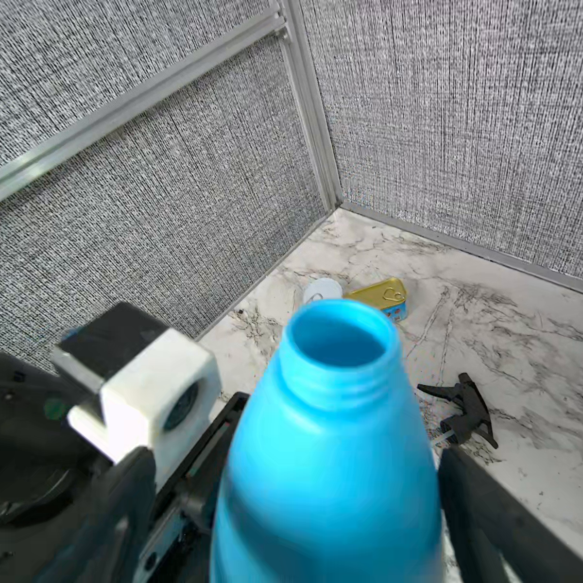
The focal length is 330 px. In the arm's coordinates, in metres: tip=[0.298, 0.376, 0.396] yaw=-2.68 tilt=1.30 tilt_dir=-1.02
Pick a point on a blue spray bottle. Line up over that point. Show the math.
Blue spray bottle: at (328, 503)
Where the gripper would land: (300, 469)
Error right in the image ≈ 0.012 m
Error up in the image ≈ -0.012 m
Image right, in the arm's axes = (cos(yaw), sin(yaw)) = (cos(-2.68), sin(-2.68)) = (-0.895, -0.445)
Image up, in the arm's axes = (-sin(yaw), cos(yaw)) = (0.445, -0.895)
Move = error right × image right + error up × image up = 0.012 × (-0.895, -0.445) + (-0.012) × (0.445, -0.895) = (-0.016, 0.005) m
Goal = tip + move = (0.298, 0.376) + (-0.016, 0.005) = (0.282, 0.381) m
Distance to move = √((-0.016)² + 0.005²) = 0.017 m
Lined up before the move (within 0.02 m)? 0.017 < 0.02, so yes
